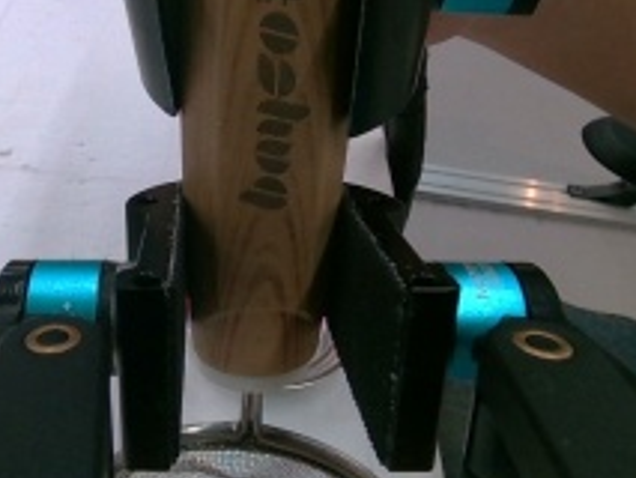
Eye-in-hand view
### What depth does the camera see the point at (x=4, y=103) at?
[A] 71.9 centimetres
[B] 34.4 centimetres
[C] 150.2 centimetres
B

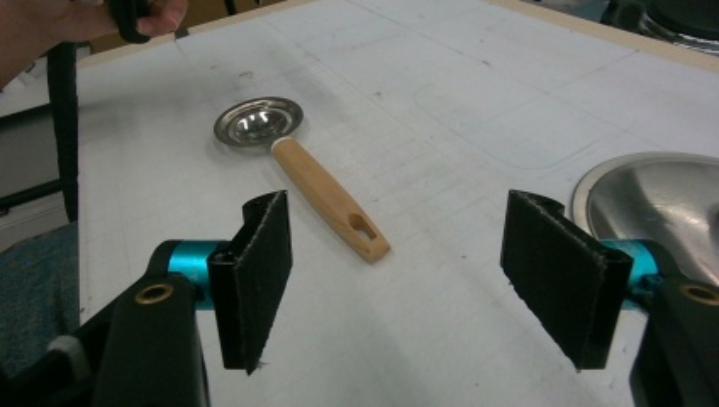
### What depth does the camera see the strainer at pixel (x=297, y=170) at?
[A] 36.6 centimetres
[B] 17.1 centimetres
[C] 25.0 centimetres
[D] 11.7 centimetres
C

